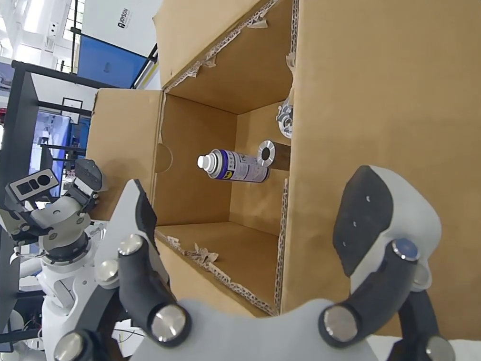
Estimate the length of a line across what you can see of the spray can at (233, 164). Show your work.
Real span ≈ 4.1 cm
Endpoints: (232, 180), (234, 151)
Span in the image = √((234 - 232)² + (180 - 151)²) = 29 px
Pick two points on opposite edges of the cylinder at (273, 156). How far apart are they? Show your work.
Real span ≈ 3.6 cm
Endpoints: (272, 168), (275, 142)
Span in the image = √((275 - 272)² + (168 - 142)²) = 26 px
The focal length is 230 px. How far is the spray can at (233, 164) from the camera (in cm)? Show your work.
Depth = focal length × real span / span in the image = 230 × 4.1 / 29 = 32.5 cm
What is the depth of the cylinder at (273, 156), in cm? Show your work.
Depth = focal length × real span / span in the image = 230 × 3.6 / 26 = 31.8 cm
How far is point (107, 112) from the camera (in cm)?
38.3
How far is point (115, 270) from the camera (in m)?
0.077
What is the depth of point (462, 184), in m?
0.121
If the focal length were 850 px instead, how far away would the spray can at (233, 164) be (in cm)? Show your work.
Depth = focal length × real span / span in the image = 850 × 4.1 / 29 = 120.2 cm
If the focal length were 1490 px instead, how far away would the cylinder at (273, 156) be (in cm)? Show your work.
Depth = focal length × real span / span in the image = 1490 × 3.6 / 26 = 206.3 cm
